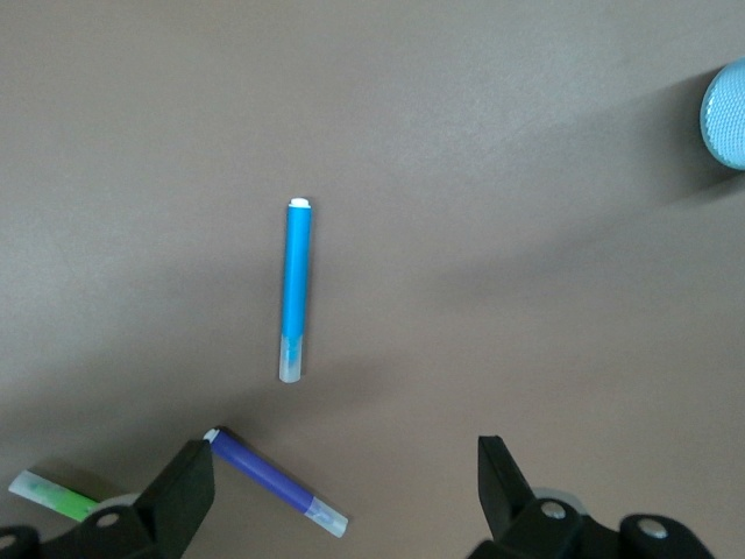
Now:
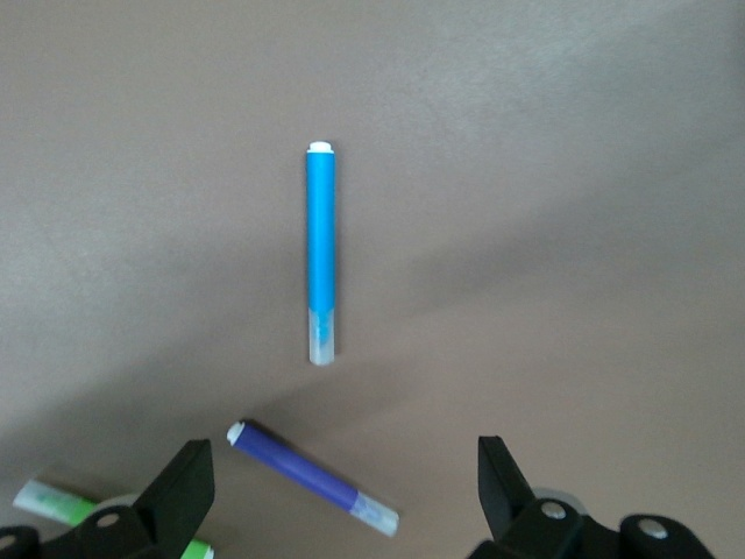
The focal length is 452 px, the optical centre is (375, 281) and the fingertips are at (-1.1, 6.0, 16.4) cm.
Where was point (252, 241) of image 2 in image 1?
[237, 274]
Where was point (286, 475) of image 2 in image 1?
[252, 478]
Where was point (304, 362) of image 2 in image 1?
[274, 379]
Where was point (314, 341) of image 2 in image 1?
[284, 362]
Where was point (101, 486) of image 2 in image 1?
[85, 477]
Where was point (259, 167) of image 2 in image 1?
[248, 214]
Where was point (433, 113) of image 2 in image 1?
[394, 180]
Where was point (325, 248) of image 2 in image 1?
[298, 285]
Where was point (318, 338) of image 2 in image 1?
[287, 359]
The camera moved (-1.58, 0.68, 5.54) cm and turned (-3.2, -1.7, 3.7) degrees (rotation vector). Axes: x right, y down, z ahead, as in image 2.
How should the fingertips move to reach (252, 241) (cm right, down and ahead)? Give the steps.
In image 1: (237, 274)
Lens distortion: small
Corrected for the turn = (237, 274) rotated by (3.2, 1.7, -3.7) degrees = (250, 257)
Shift in y = 257 - 241 = 16 px
Pixels from centre = 257 - 281 = -24 px
Depth = (focal length * move down - pixels from centre * move ahead) / shift = (452 * 0.68 - (-24) * 5.54) / 16 = (307.36 - (-132.96)) / 16 = 440.32 / 16 = 27.5 cm
Right of the camera = (x - centre x) * depth / focal length = (252 - 375) * 27.5 / 452 = -7.5 cm
Down from the camera = (y - centre y) * depth / focal length = (241 - 281) * 27.5 / 452 = -2.4 cm
From the fingertips = (right, down, depth) - fingertips = (-7.5, -2.4, 27.5) - (-1.1, 6.0, 16.4) = (-6.4, -8.4, 11.1) cm
Between the fingers? no
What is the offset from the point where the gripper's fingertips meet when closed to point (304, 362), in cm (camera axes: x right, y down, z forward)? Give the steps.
In image 1: (274, 379)
Lens distortion: small
Corrected for the turn = (274, 379) rotated by (3.2, 1.7, -3.7) degrees = (295, 358)
Shift in x = 295 - 304 = -9 px, too small to triangulate
Depth ~ 29.0 cm
Right of the camera = (x - centre x) * depth / focal length = (304 - 375) * 29.0 / 452 = -4.6 cm
Down from the camera = (y - centre y) * depth / focal length = (362 - 281) * 29.0 / 452 = 5.2 cm
From the fingertips = (right, down, depth) - fingertips = (-4.6, 5.2, 29.0) - (-1.1, 6.0, 16.4) = (-3.5, -0.8, 12.6) cm
Between the fingers? no
